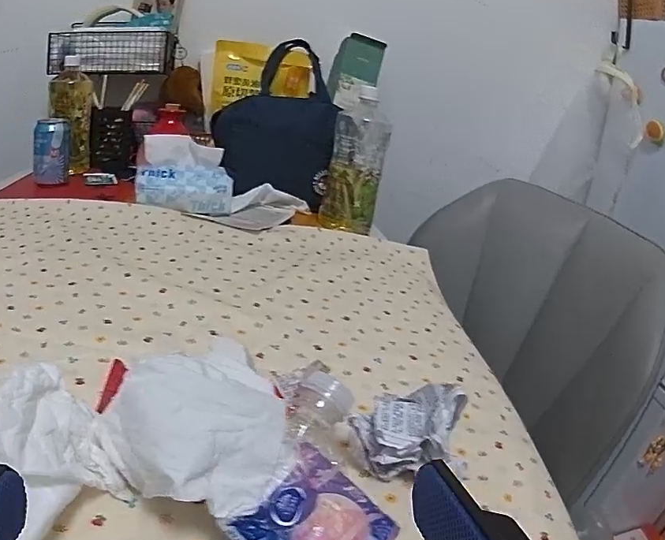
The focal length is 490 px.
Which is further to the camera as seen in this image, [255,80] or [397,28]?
[397,28]

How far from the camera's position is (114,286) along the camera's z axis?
0.424m

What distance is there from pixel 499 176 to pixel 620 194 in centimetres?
34.2

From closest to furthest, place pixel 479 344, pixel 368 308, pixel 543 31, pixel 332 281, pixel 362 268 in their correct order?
pixel 368 308 → pixel 332 281 → pixel 362 268 → pixel 479 344 → pixel 543 31

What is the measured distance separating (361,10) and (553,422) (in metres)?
0.932

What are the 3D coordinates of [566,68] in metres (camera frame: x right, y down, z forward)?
(0.671, -0.557, 1.149)

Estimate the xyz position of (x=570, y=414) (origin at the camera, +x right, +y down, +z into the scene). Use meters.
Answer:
(0.347, 0.185, 0.609)

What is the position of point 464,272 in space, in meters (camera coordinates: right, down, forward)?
(0.223, 0.000, 0.801)

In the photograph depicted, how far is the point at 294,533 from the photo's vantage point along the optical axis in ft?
0.620

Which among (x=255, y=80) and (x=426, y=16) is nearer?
(x=255, y=80)

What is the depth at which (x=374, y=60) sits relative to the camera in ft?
3.317

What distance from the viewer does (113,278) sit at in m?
0.437

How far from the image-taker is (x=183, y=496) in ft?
0.575

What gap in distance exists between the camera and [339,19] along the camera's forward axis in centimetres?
102.9

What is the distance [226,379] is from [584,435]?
0.532 m

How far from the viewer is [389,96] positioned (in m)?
1.114

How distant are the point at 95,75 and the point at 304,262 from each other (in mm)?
647

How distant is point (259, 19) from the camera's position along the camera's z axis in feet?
3.276

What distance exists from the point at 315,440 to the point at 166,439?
0.127 m

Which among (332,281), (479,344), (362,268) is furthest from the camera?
(479,344)

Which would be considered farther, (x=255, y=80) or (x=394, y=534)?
(x=255, y=80)

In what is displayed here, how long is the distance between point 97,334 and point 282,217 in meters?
0.438

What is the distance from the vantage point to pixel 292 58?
0.875 m
